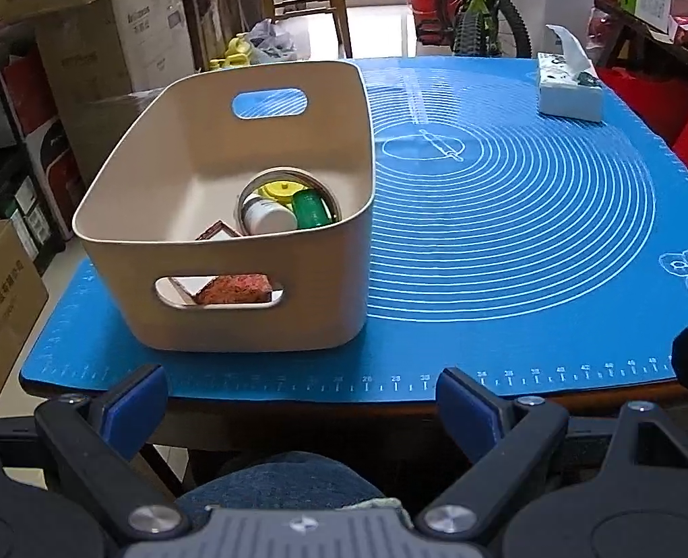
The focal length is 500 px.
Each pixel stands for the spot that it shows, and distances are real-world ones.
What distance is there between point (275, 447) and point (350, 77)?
0.348 meters

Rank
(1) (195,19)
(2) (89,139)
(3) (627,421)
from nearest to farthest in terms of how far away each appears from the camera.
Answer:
(3) (627,421)
(2) (89,139)
(1) (195,19)

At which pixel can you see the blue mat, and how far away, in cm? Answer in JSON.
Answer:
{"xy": [507, 231], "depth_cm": 44.3}

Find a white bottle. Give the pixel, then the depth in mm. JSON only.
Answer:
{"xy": [269, 216], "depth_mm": 374}

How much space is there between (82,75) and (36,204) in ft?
1.160

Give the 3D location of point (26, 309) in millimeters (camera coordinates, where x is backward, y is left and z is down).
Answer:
(-964, 704, 75)

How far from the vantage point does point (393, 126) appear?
61.3cm

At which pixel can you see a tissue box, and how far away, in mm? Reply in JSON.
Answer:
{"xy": [571, 90], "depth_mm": 587}

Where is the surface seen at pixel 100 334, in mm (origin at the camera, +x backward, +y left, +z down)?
(-378, 198, 47)

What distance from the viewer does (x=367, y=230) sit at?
0.290 metres

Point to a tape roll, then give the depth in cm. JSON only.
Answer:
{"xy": [288, 181], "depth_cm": 43.0}

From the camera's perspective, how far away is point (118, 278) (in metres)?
0.302

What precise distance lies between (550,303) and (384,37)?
244.3cm

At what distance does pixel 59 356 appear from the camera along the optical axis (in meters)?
0.362

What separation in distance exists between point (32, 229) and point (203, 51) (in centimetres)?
74.9

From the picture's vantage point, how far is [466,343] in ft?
1.162

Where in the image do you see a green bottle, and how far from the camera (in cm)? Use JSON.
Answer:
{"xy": [313, 209], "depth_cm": 39.4}

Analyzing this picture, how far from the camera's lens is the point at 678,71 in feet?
3.651

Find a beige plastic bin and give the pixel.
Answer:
(230, 285)

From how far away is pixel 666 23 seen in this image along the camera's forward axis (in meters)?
0.934

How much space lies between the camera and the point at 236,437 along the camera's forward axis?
34.0 centimetres

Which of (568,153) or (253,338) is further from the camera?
(568,153)

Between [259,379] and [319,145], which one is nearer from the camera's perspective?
[259,379]
